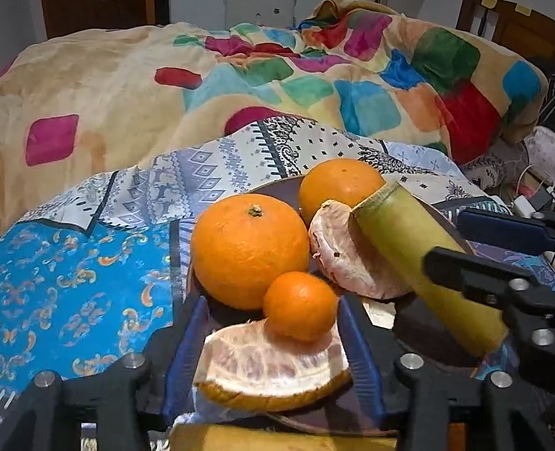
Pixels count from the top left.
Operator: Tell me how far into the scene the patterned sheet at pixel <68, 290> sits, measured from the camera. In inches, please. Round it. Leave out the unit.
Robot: 7
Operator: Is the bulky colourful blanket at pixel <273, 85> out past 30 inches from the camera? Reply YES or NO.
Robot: NO
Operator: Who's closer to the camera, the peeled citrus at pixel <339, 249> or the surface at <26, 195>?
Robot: peeled citrus at pixel <339, 249>
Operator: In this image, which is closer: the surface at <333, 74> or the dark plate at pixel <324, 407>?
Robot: dark plate at pixel <324, 407>
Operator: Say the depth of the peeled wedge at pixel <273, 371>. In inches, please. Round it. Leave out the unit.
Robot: 5
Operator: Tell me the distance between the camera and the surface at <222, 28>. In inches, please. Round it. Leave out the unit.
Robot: 64
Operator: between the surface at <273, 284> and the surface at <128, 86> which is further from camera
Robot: surface at <128, 86>
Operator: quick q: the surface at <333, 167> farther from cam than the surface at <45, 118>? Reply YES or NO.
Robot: NO
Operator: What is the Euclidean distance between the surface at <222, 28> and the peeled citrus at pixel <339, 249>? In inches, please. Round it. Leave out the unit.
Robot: 76
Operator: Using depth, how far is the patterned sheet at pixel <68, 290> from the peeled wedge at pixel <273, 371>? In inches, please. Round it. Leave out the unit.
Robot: 6
